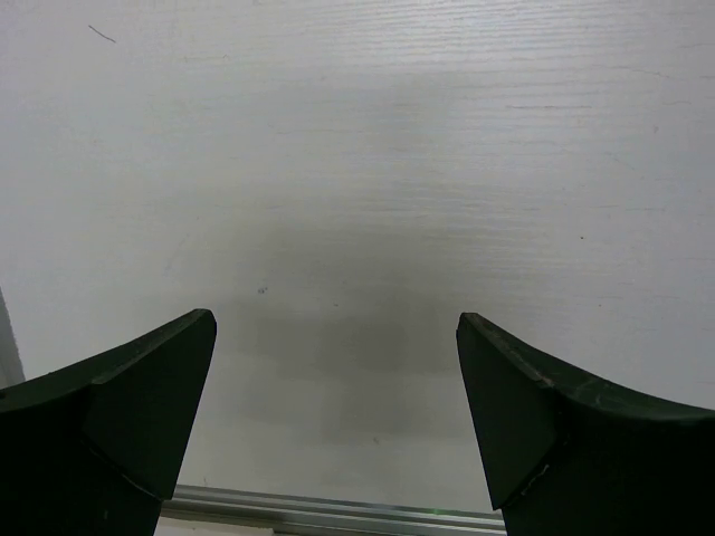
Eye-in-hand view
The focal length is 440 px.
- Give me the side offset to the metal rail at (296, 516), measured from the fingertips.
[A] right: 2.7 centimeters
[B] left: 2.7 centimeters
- [B] left: 2.7 centimeters
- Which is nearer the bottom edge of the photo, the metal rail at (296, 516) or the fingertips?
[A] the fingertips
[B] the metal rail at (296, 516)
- [B] the metal rail at (296, 516)
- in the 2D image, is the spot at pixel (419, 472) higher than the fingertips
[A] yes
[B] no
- [B] no
